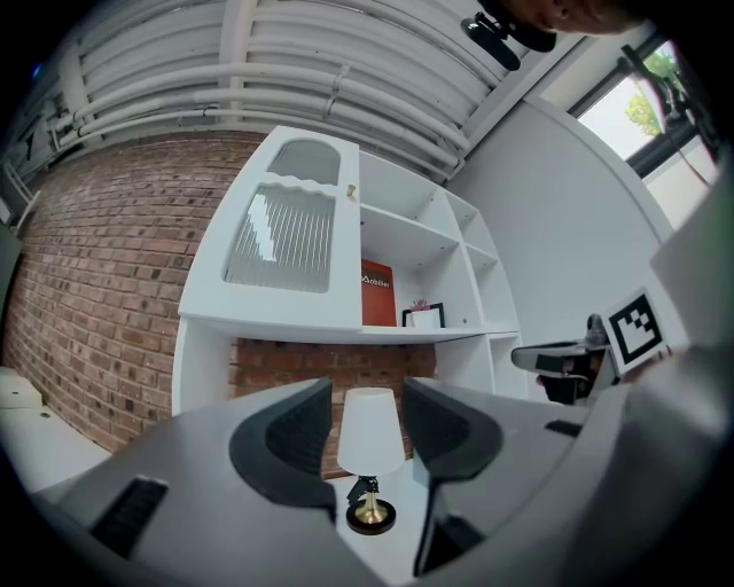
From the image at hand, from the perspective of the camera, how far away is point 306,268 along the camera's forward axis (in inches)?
11.79

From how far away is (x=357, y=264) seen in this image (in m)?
0.334

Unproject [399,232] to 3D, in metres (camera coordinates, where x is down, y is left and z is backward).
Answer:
(-0.193, -0.107, -0.528)

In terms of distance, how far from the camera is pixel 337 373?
1.817ft

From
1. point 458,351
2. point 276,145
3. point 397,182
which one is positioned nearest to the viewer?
point 276,145

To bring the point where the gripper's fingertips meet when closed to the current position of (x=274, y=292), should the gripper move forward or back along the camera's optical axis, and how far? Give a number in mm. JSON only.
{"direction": "forward", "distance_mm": 147}

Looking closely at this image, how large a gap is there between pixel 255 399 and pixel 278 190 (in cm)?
41.7

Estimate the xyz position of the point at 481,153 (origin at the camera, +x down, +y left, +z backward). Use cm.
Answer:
(-120.4, -98.9, -108.4)

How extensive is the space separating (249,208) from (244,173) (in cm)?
11.8

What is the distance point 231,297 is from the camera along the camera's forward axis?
228mm

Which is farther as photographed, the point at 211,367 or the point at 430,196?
the point at 430,196

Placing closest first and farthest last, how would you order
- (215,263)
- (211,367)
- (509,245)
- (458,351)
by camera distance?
(215,263)
(211,367)
(458,351)
(509,245)

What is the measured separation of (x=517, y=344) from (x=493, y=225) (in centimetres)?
88.1

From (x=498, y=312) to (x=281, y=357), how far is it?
87.3cm

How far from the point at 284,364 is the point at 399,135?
4.710ft

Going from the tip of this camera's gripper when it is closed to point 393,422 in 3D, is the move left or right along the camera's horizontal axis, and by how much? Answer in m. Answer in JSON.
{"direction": "right", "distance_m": 0.054}

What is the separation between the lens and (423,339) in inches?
19.62

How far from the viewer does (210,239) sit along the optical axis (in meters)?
0.239

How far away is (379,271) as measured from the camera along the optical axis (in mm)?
590

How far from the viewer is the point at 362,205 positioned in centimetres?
43.2

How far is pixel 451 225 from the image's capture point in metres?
0.614

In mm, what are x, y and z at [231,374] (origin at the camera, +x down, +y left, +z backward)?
(251, 413, -425)

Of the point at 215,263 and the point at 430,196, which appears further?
the point at 430,196

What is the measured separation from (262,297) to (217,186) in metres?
0.838

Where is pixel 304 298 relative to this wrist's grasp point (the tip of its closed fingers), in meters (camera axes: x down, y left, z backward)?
(-0.044, 0.108, -0.162)

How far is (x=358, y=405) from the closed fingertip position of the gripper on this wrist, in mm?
292

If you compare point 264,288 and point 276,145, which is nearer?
point 264,288
